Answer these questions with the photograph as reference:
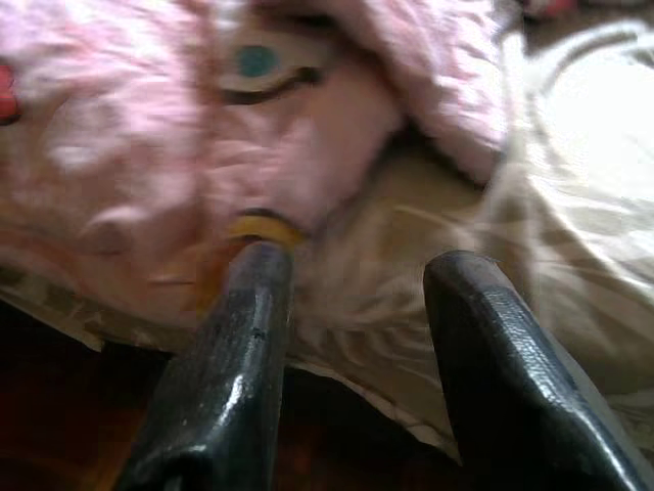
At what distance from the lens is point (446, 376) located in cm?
8.7

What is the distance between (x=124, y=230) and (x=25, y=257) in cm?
10.0

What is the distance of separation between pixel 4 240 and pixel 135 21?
171 millimetres

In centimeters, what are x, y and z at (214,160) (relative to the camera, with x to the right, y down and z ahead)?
(-6.0, -4.5, 21.6)

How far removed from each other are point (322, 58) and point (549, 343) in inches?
8.06

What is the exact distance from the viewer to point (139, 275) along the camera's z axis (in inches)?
9.07

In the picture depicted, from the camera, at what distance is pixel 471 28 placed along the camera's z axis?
0.274 meters

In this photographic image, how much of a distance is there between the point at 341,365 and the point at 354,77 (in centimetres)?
21.8

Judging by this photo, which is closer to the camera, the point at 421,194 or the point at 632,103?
the point at 421,194

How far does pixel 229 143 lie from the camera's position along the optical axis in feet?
0.708

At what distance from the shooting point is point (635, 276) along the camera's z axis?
24.8 cm

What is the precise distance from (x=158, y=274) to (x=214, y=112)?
0.313 feet

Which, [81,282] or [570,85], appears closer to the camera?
[81,282]

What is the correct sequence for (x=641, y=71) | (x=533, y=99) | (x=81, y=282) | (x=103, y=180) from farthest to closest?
(x=641, y=71) → (x=533, y=99) → (x=81, y=282) → (x=103, y=180)

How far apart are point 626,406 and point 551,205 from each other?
14.9 centimetres

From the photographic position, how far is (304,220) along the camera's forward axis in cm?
22.1

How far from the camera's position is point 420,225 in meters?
0.249

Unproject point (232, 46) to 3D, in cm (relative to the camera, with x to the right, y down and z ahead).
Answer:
(-5.5, -11.4, 23.3)

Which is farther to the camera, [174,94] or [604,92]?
[604,92]

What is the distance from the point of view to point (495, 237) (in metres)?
0.247

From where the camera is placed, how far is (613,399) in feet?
0.903

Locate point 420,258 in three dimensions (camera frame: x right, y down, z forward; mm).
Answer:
(55, 8, 247)

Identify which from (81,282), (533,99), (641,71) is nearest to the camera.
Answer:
(81,282)
